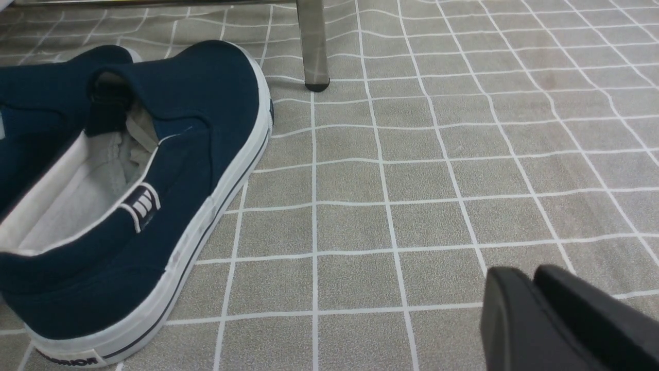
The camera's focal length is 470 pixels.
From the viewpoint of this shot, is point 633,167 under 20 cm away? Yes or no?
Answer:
no
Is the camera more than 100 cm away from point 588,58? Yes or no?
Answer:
no
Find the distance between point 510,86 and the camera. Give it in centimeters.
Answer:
around 41 cm
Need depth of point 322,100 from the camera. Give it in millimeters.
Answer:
around 403 mm
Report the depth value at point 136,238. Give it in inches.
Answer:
around 9 in
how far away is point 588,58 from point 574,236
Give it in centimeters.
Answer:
around 23 cm
